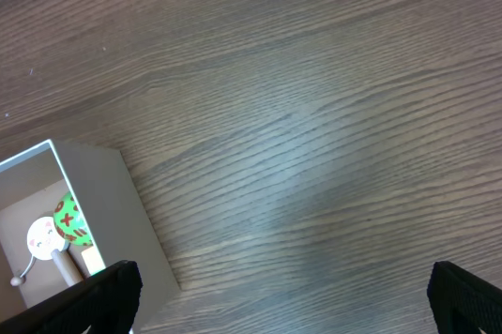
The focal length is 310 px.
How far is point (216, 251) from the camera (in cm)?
35.4
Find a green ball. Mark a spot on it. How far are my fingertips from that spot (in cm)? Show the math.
Where the fingertips would meet: at (279, 279), depth ~ 9.5 cm
Green ball: at (70, 225), depth ~ 29.8 cm
Forward = object depth - fingertip depth = 29.8 - 9.5 = 20.3 cm
Right of the fingertips ~ -20.6 cm
Down from the fingertips ~ 2.3 cm
Total distance = sqrt(forward**2 + right**2 + down**2) = sqrt(20.3**2 + (-20.6)**2 + 2.3**2) = 29.0 cm
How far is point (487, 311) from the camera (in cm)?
6.8
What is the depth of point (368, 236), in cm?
34.2
